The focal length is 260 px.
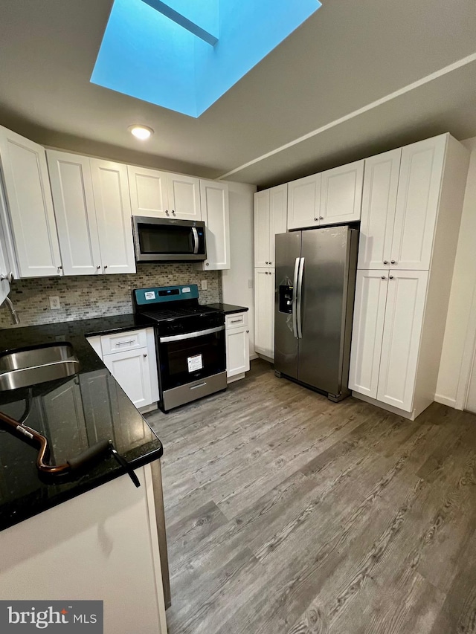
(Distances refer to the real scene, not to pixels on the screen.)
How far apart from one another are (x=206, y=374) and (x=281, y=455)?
1068 millimetres

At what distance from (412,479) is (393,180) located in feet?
7.17

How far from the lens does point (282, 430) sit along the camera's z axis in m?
2.22

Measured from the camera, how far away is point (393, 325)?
7.38ft

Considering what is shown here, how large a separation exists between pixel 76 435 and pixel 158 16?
2.03 m

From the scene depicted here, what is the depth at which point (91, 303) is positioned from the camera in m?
2.46

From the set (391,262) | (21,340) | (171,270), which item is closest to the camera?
(21,340)

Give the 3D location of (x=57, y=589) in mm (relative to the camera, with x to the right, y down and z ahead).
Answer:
(-454, 686, 662)

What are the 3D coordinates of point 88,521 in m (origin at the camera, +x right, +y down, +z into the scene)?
(-0.39, 0.53, 0.68)

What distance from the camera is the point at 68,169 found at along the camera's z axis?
2008 millimetres

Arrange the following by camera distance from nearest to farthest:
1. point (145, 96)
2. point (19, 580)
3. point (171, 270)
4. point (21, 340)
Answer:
point (19, 580)
point (145, 96)
point (21, 340)
point (171, 270)

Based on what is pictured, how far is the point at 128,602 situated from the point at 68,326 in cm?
195

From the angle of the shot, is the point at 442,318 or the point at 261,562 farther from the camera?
the point at 442,318

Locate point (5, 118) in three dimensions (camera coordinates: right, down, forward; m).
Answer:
(-1.58, -1.35, 1.78)

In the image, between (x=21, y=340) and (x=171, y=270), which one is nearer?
(x=21, y=340)

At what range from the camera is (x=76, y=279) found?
2.37 meters

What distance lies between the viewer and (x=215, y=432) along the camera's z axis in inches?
87.2

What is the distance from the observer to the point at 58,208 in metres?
2.00

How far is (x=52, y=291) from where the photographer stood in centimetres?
226

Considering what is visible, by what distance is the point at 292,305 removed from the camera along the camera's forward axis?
9.13 feet

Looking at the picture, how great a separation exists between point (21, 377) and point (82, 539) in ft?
4.05

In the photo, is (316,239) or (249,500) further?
(316,239)

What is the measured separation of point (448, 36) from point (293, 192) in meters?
1.69
